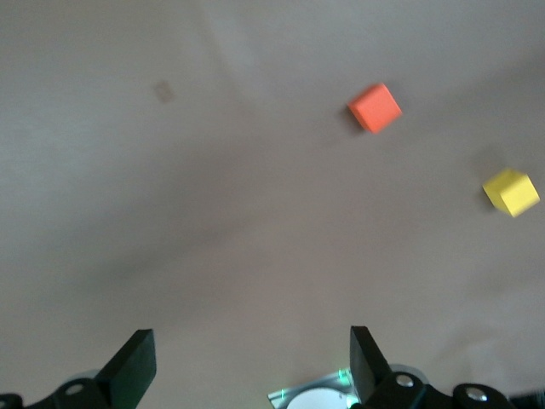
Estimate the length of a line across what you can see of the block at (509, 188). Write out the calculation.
Physical size ≈ 7.1 cm
Edge pixels: (499, 173), (523, 210)
Apparent size = sqrt((523 - 499)^2 + (210 - 173)^2) = 44 px
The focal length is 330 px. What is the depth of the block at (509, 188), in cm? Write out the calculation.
Depth = focal length * physical size / apparent size = 330 * 7.1 / 44 = 53.2 cm
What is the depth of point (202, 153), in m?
0.520
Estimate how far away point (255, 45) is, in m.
0.469
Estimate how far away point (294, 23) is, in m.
0.463
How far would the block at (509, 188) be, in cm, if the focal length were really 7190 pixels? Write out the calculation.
Depth = focal length * physical size / apparent size = 7190 * 7.1 / 44 = 1160.2 cm
